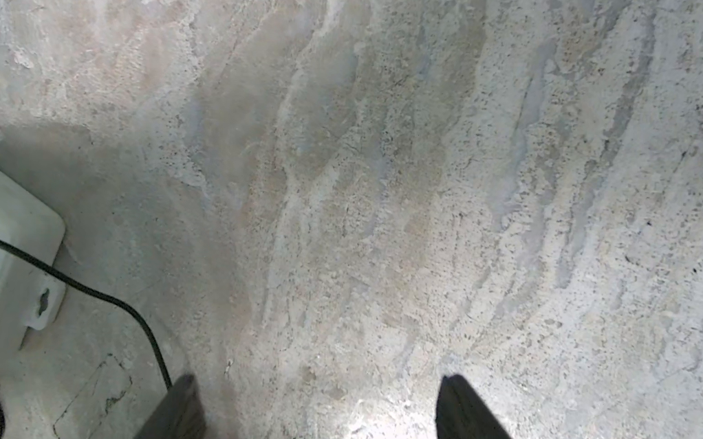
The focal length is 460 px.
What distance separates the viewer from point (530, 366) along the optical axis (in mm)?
185

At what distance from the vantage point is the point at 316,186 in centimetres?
19.5

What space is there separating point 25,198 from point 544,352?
237 millimetres

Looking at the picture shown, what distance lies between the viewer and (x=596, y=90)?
6.64 inches

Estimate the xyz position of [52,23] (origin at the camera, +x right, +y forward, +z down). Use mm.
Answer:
(-157, 217, -95)

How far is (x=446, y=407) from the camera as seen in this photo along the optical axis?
0.095m

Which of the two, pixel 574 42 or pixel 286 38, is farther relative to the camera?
pixel 286 38

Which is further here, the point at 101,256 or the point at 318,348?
the point at 101,256

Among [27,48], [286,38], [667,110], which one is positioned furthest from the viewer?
[27,48]

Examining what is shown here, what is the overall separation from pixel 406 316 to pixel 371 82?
8.8 centimetres

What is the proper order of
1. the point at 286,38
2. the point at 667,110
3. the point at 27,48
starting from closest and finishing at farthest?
the point at 667,110 < the point at 286,38 < the point at 27,48

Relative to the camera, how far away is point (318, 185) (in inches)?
7.67

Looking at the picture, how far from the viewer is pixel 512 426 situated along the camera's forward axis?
0.619 feet

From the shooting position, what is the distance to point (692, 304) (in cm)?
17.1

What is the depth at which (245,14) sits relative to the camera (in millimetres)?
194

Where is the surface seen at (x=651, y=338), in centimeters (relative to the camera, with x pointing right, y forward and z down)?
(10.0, 17.5, 3.6)

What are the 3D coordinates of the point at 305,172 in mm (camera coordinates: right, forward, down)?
(-20, 195, -19)

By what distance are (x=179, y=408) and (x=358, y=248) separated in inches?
4.44

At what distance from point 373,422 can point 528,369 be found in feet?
0.204

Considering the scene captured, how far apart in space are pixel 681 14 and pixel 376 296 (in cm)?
14.3

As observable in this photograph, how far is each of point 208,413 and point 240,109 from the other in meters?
0.127

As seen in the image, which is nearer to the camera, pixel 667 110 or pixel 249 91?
pixel 667 110

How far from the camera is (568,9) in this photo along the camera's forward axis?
0.167 metres
